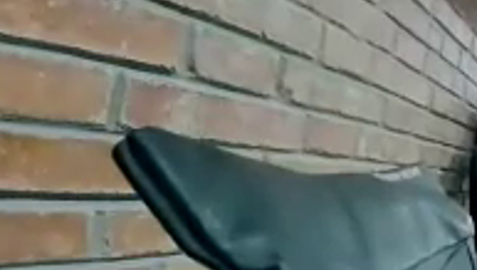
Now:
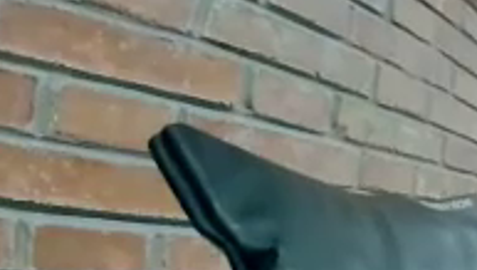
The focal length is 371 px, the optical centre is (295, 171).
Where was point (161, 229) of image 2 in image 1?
[102, 205]
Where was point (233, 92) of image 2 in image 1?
[174, 54]
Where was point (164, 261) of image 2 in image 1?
[107, 239]
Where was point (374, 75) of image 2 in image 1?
[320, 36]
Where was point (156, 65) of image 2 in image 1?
[90, 25]
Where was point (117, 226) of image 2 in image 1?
[54, 206]
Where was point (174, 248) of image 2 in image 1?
[117, 226]
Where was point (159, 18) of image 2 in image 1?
out of view
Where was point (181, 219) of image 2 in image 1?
[124, 198]
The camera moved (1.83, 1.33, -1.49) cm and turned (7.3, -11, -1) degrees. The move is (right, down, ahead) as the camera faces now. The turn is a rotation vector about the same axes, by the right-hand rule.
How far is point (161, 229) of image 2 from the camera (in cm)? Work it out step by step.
Match in image 1: (102, 205)
Lens distortion: too large to triangulate
Estimated depth ≈ 34.4 cm
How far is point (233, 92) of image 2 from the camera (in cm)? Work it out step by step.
Match in image 1: (174, 54)
Lens distortion: too large to triangulate
Estimated depth ≈ 36.9 cm
